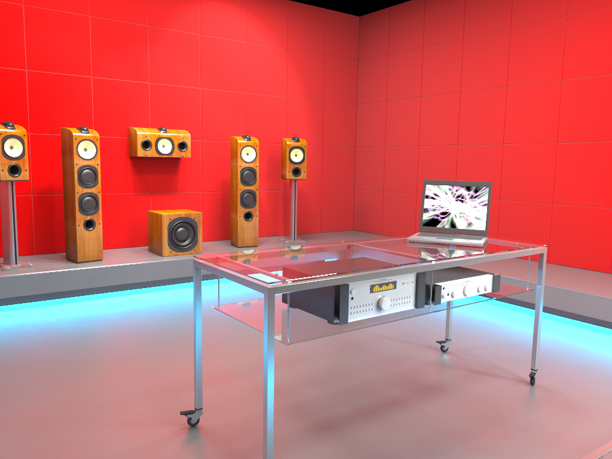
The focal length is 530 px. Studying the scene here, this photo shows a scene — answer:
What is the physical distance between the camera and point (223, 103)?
5.27 metres

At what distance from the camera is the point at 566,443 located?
6.69 feet

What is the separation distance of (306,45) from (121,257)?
304 centimetres

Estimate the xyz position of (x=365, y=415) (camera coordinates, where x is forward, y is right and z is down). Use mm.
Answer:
(2232, 250, 784)

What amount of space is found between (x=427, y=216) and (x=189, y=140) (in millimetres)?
2830

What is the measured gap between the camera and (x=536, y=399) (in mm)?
2415

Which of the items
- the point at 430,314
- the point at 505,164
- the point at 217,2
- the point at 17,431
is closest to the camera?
the point at 17,431

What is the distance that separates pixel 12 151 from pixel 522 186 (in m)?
4.07

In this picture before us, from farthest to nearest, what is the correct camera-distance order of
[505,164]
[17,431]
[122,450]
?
[505,164], [17,431], [122,450]

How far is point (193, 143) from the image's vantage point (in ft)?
16.8

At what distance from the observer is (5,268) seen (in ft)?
12.4

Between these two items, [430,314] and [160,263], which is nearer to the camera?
[430,314]

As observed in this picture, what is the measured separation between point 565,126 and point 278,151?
2.79 metres

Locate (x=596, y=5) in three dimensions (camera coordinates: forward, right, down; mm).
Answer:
(4029, 2206, -1701)

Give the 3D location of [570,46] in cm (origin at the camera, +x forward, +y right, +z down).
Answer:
(420, 210, -145)

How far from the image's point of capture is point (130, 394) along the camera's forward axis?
2391 mm

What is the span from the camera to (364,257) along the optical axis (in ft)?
6.75

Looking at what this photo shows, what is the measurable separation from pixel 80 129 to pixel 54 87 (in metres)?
0.63

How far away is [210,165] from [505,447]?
3.96 metres

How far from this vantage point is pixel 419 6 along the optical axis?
5417mm

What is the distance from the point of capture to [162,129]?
4.72m

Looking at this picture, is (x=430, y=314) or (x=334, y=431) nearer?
(x=334, y=431)
